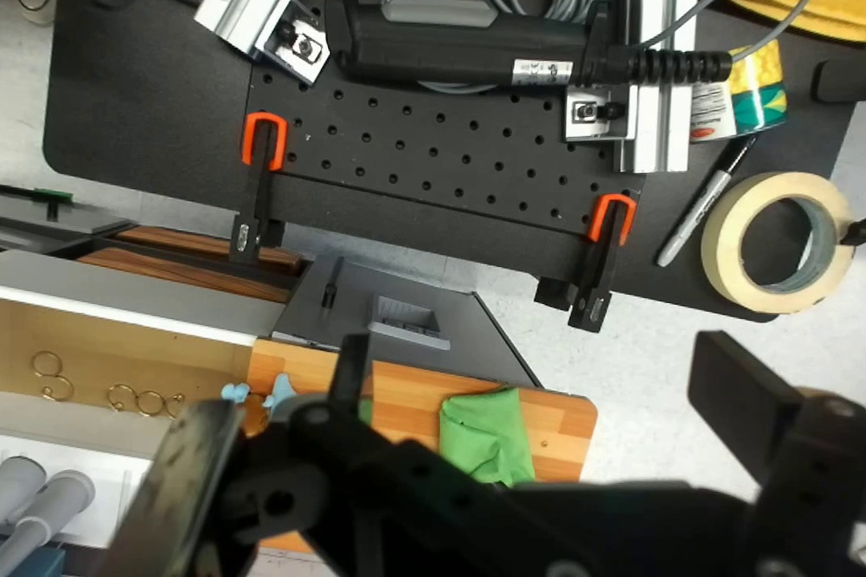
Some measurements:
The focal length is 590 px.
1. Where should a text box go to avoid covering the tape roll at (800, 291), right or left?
left
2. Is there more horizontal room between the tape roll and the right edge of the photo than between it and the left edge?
no
